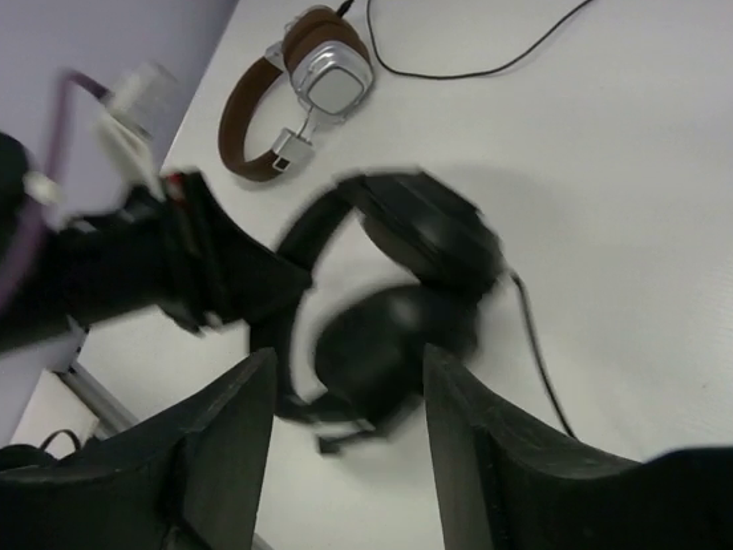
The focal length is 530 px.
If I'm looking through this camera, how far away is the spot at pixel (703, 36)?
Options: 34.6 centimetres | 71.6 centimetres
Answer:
34.6 centimetres
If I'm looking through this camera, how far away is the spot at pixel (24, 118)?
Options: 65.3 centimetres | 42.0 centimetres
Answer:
65.3 centimetres
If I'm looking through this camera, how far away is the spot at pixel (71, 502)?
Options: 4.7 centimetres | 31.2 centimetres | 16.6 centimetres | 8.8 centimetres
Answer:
4.7 centimetres
